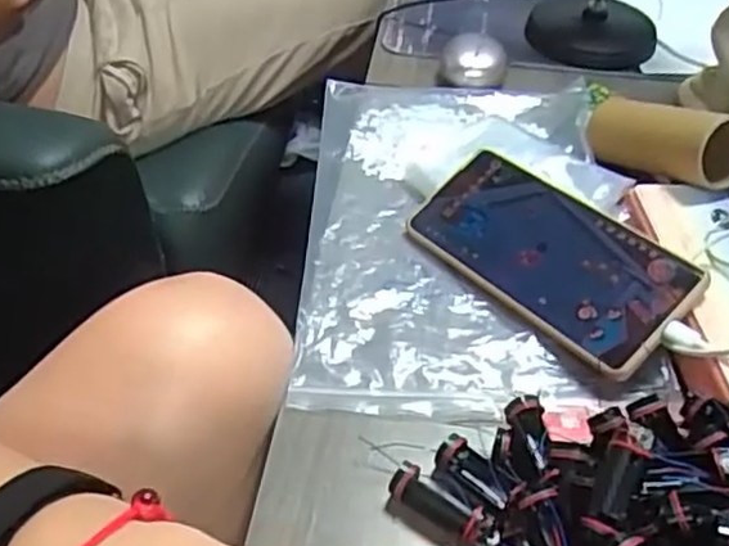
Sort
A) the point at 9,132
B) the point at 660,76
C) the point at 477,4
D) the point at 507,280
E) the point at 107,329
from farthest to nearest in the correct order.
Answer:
the point at 9,132 → the point at 477,4 → the point at 660,76 → the point at 507,280 → the point at 107,329

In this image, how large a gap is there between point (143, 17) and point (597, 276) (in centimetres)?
93.7

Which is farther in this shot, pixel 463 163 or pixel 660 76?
pixel 660 76

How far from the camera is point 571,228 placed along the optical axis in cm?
44.6

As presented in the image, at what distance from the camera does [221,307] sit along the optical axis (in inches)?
15.10

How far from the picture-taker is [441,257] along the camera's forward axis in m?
0.470

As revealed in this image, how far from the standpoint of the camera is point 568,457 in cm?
34.2

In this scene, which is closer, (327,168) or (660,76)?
(327,168)

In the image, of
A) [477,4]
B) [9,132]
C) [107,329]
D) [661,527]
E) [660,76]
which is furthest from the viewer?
[9,132]

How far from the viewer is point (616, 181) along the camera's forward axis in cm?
47.8

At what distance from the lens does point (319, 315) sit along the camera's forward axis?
0.436m

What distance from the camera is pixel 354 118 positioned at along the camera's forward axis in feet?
1.909

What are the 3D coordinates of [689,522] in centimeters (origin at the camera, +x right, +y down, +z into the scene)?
(12.6, 9.7, 30.8)

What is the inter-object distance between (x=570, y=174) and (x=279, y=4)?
2.588 feet

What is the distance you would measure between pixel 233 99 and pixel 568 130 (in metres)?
0.689

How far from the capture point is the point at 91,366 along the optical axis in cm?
34.5

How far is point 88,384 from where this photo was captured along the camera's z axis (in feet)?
1.115

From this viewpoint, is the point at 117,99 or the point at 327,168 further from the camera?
the point at 117,99

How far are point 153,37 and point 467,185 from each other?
818mm

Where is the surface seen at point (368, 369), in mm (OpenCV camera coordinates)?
(2, 50, 412)

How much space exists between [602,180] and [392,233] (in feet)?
0.431

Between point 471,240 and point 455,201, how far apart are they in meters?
0.032

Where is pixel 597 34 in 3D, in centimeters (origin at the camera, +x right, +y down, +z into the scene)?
(19.2, -19.7, 64.9)
